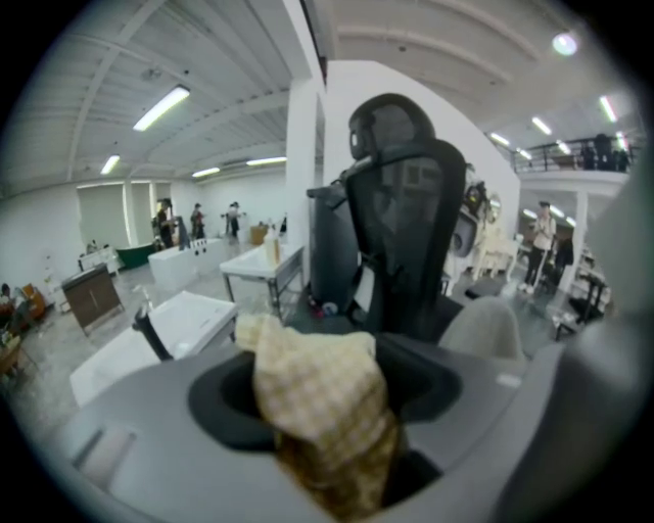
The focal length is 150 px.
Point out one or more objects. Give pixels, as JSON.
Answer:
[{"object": "cloth", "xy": [321, 393]}]

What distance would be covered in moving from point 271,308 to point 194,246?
86.72 inches

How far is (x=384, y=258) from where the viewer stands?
0.558m

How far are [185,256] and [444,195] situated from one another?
322.1cm

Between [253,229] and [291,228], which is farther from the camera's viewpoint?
[253,229]

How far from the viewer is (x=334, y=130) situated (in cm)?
192.2

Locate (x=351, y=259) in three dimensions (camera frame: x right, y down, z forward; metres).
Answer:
(0.166, -0.013, 1.112)

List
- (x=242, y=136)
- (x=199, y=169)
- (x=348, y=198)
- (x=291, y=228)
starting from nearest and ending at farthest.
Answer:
(x=348, y=198) → (x=291, y=228) → (x=242, y=136) → (x=199, y=169)

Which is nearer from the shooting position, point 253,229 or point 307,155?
point 307,155

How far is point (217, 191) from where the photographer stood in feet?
14.190

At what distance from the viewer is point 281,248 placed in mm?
1151

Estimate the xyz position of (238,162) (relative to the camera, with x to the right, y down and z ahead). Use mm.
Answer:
(-2709, -3003, 3812)

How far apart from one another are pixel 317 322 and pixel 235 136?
13.104 ft

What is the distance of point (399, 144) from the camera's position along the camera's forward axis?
0.291 metres

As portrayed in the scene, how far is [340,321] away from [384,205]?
99.0cm

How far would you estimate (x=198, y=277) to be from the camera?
2375mm

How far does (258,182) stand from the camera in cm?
421.9

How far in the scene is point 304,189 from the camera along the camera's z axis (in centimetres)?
141.2
